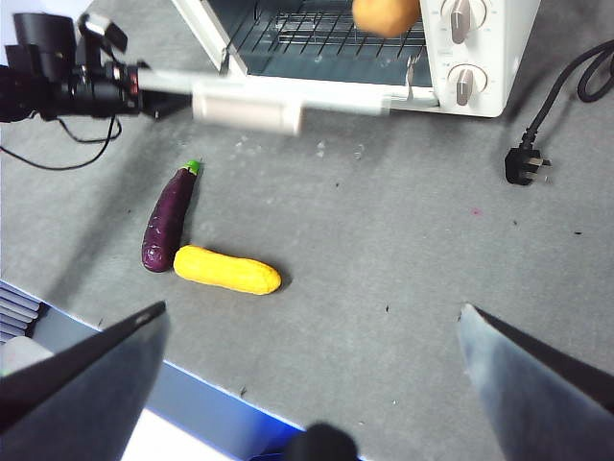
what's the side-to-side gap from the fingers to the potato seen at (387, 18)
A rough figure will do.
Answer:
Approximately 6 centimetres right.
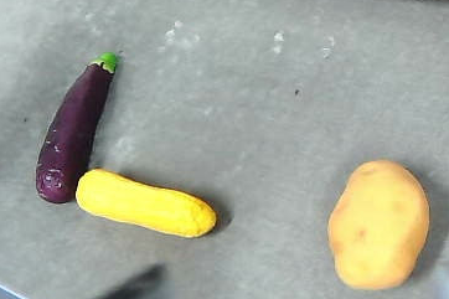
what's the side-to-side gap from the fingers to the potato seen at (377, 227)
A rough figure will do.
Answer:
Approximately 5 centimetres right.
